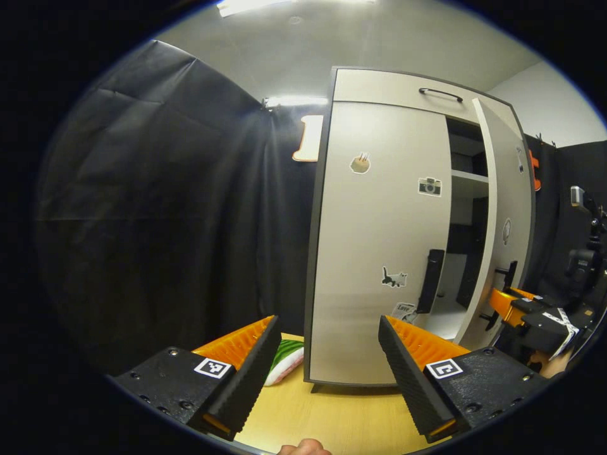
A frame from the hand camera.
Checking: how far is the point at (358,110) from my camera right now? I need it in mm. It's roughly 389 mm from the lens.
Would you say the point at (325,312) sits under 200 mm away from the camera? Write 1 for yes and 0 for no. 0
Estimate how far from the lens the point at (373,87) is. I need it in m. 0.376 m from the camera.
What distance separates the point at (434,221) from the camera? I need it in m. Somewhere near 0.356 m.
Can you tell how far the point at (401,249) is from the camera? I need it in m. Roughly 0.377 m from the viewpoint.
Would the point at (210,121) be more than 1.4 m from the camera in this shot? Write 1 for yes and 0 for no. 0
